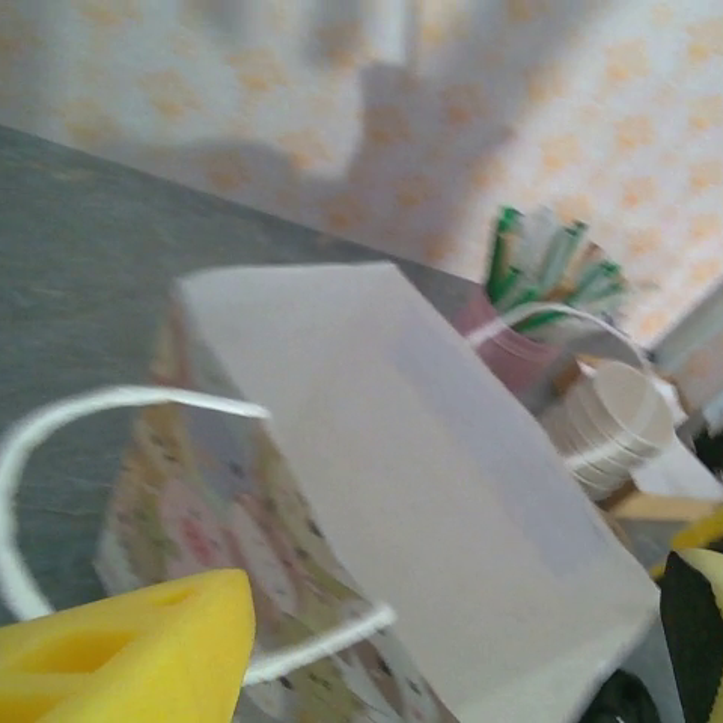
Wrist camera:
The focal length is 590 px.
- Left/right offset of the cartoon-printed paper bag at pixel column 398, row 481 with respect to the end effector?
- Maybe 2.2 cm to the left.
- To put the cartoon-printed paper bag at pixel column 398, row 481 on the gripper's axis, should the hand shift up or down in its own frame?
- It's down.
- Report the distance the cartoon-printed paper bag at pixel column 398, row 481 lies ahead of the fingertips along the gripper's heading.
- Around 11.2 cm forward.
